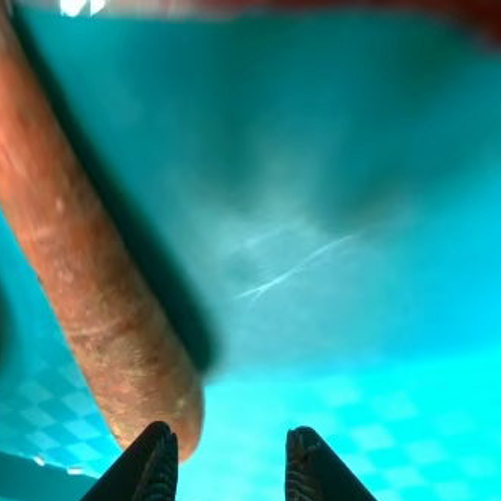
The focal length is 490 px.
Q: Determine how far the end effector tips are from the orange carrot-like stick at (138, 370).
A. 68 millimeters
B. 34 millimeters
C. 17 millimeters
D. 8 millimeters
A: B. 34 millimeters
